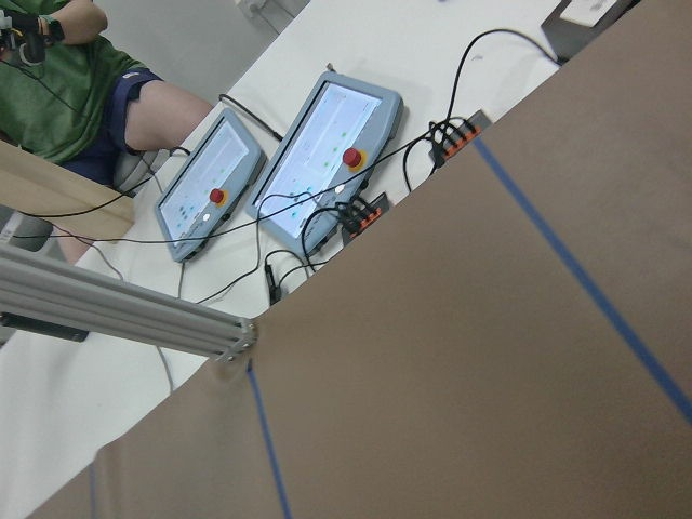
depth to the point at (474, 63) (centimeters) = 72.4
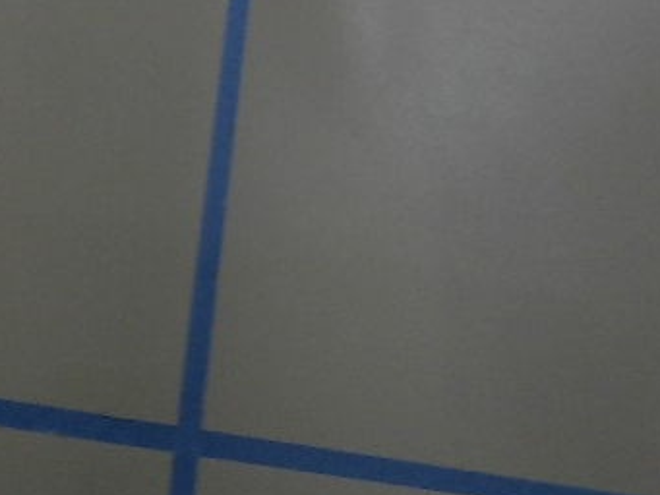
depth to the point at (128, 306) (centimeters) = 35.3
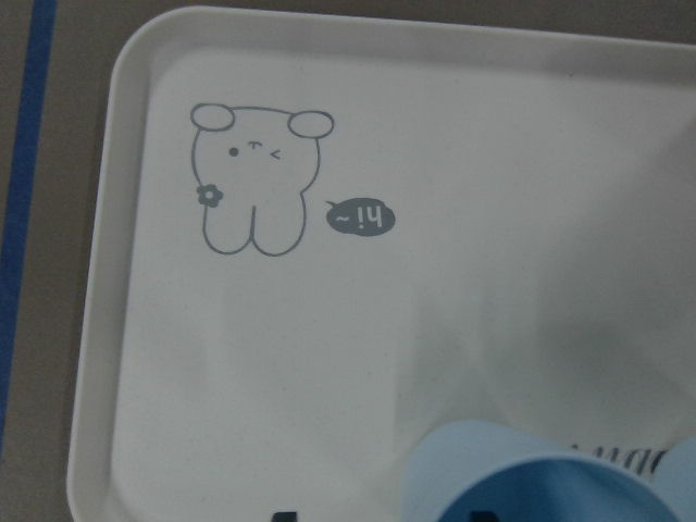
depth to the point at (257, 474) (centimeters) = 20.3
